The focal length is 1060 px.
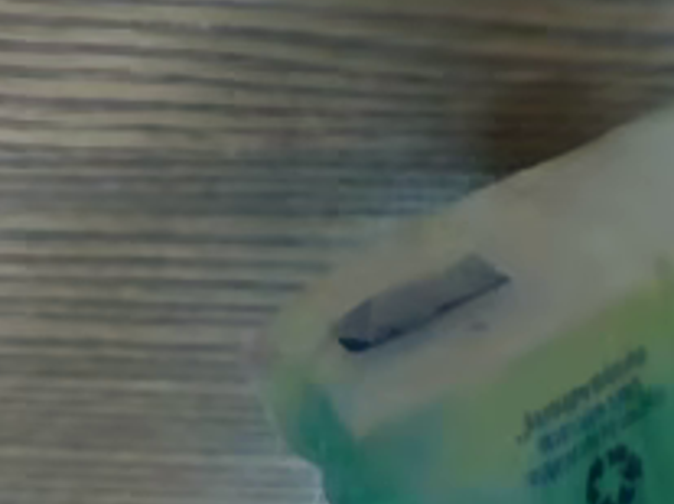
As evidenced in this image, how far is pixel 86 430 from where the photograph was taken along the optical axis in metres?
0.185

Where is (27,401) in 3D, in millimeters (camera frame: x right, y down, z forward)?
(-49, 24, 185)

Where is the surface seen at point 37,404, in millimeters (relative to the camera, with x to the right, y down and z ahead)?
(-47, 25, 185)

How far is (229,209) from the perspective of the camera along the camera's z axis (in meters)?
0.164

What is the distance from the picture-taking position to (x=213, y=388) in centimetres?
17.7

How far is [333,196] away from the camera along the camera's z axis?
6.30 inches

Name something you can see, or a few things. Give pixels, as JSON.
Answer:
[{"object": "pale green packet", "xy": [581, 404]}]

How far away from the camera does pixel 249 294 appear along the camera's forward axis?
0.169m

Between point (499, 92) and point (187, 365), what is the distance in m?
0.067

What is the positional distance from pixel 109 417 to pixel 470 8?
0.090m

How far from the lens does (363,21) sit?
149 mm

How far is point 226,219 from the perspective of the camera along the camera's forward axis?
16.5cm

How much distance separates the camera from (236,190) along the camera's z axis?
163 millimetres

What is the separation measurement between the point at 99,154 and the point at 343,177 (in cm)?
3.6
